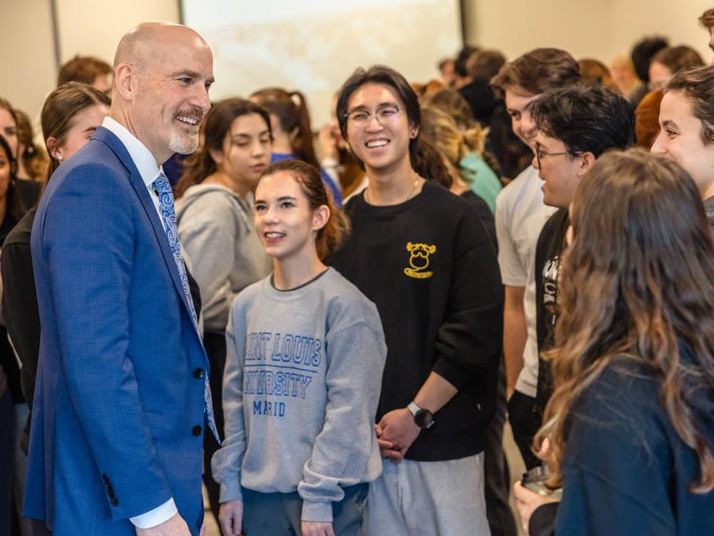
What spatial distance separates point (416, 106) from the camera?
2.87 meters

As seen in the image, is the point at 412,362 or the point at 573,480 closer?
the point at 573,480

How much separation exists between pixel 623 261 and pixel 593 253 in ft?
0.15

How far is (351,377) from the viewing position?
7.88ft

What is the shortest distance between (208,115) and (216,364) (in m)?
0.94

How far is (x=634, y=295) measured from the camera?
1.40 meters

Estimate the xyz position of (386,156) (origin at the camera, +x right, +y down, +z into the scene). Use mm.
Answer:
(83, -316, 2706)

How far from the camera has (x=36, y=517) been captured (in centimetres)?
194

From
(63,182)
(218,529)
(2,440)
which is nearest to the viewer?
(63,182)

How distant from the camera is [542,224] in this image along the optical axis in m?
2.99

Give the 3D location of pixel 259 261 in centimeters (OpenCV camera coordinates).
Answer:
(-32, -2, 313)

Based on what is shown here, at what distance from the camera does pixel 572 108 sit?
7.85ft

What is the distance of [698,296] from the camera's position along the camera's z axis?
1405mm

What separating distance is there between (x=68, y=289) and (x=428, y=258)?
3.87ft

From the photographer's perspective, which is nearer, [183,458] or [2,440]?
[183,458]

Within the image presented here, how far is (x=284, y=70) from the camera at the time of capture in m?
9.00

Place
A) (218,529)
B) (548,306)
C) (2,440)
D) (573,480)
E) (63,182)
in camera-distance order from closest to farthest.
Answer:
(573,480), (63,182), (548,306), (2,440), (218,529)

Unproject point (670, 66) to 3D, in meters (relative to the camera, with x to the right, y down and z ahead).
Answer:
(1.72, -1.10, 5.24)

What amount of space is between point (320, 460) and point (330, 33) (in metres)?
7.19

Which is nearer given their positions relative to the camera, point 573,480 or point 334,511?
point 573,480

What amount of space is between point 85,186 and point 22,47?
24.6 feet

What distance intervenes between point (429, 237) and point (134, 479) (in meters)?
1.21

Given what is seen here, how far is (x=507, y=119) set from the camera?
542 centimetres
